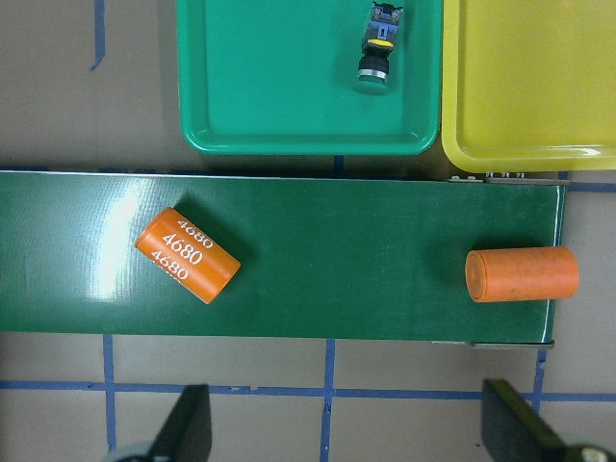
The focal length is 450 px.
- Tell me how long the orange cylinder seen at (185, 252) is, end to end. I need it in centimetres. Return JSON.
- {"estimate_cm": 8.4}
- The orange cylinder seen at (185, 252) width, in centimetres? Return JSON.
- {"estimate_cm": 4.7}
